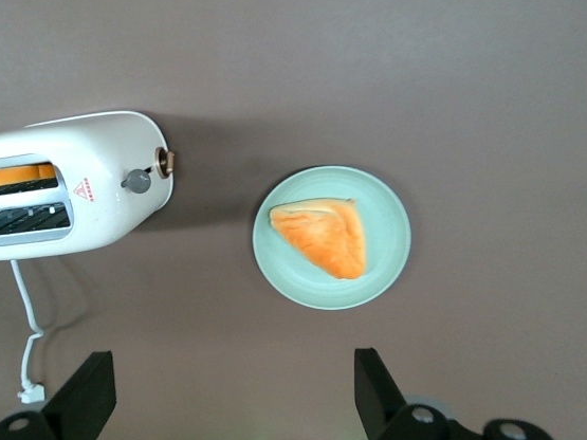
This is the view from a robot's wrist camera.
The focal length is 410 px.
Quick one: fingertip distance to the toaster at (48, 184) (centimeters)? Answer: about 34.1 centimeters
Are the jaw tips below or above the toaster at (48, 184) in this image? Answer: below
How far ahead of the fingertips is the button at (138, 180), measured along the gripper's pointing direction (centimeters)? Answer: about 25.6 centimeters
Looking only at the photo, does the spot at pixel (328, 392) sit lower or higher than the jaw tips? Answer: lower
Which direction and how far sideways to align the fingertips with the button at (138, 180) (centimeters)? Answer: 11.6 centimeters to the left
